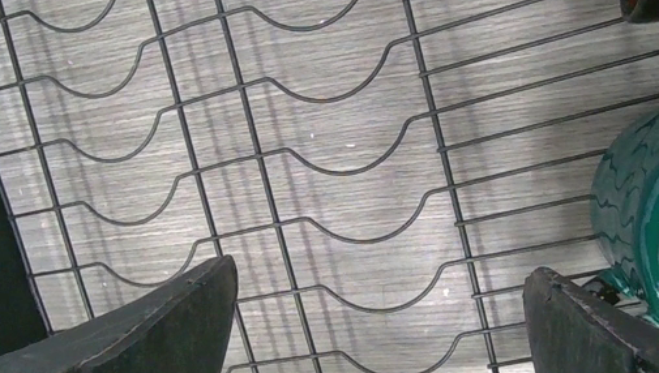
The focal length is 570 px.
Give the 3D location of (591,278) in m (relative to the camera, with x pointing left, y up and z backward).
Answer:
(-0.118, -0.041, -0.240)

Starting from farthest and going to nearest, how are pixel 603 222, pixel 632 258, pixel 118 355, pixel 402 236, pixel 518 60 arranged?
pixel 402 236 > pixel 518 60 > pixel 603 222 > pixel 632 258 > pixel 118 355

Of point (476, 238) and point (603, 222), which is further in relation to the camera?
point (476, 238)

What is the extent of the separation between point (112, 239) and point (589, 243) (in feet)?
0.818

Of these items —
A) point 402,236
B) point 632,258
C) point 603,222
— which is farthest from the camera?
point 402,236

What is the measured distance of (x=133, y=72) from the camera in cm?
30.8

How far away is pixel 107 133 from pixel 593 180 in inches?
9.79

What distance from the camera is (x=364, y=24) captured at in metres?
0.264

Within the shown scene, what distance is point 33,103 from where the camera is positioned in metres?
0.330

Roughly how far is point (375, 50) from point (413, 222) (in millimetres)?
82

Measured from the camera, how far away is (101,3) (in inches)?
12.21

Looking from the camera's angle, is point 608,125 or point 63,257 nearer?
point 608,125

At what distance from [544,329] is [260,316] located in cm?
19.9

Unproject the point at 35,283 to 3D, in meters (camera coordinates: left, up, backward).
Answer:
(0.168, -0.057, -0.341)

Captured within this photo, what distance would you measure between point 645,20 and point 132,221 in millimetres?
265

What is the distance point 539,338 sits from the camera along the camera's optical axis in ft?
0.421

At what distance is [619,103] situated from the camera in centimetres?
23.4

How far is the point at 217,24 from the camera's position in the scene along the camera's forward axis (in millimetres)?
289

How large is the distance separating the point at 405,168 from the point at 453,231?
37 millimetres

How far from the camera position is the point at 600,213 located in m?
0.222

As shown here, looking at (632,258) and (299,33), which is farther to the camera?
(299,33)

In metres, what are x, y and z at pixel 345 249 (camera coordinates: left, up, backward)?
(-0.008, -0.032, -0.280)

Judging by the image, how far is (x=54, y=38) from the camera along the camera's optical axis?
0.322m
